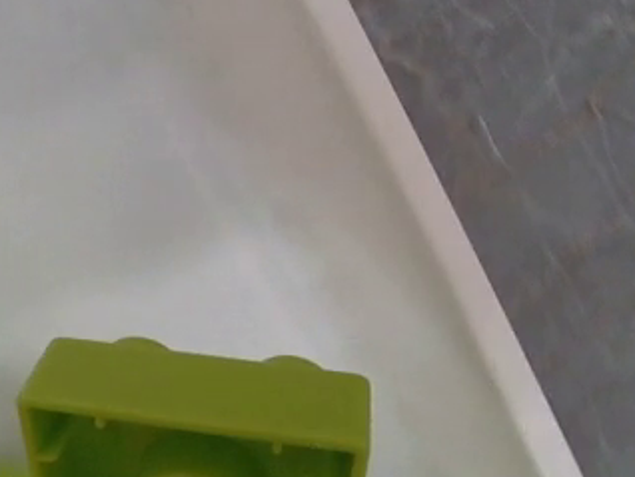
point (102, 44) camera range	15.5 centimetres
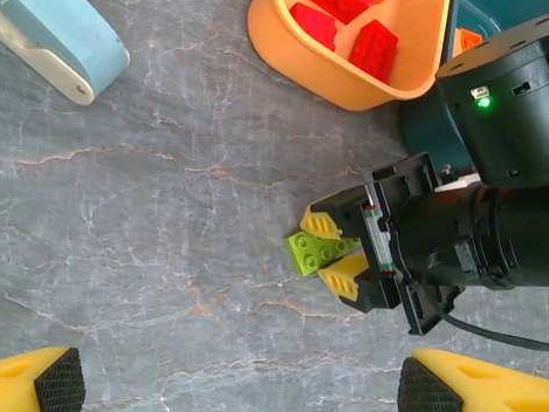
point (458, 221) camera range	25.2 centimetres
